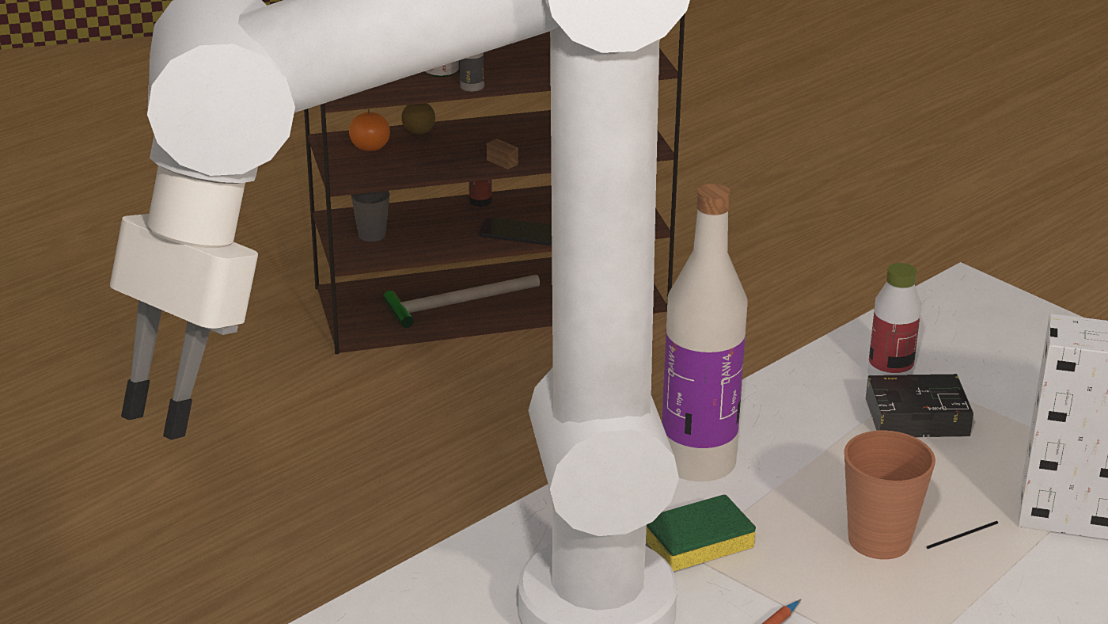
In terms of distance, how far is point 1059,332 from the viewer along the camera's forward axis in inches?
67.70

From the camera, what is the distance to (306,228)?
13.622ft

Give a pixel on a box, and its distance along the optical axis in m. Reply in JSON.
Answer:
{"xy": [920, 405], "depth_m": 1.930}

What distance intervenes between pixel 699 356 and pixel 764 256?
2.298 metres

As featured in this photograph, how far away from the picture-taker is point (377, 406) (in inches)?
139.87

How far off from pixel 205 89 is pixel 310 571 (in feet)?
6.047

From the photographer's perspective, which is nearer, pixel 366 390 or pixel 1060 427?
pixel 1060 427

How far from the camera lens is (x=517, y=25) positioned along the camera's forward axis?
4.509ft

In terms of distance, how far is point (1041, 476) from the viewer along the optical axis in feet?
5.811

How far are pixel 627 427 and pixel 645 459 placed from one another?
0.035m

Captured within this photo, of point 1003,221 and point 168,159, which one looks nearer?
point 168,159

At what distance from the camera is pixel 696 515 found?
5.821ft

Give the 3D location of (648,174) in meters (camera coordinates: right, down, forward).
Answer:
(0.072, -0.105, 1.447)

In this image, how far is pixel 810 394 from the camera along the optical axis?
2003mm

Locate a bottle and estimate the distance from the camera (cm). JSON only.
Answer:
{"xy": [705, 348], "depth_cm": 178.8}

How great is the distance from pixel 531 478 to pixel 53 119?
188.6 centimetres

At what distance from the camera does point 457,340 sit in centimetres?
375.6

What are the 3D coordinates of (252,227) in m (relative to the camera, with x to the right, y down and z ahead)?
(-0.661, -0.184, 4.153)

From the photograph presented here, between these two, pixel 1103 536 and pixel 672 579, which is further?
pixel 1103 536
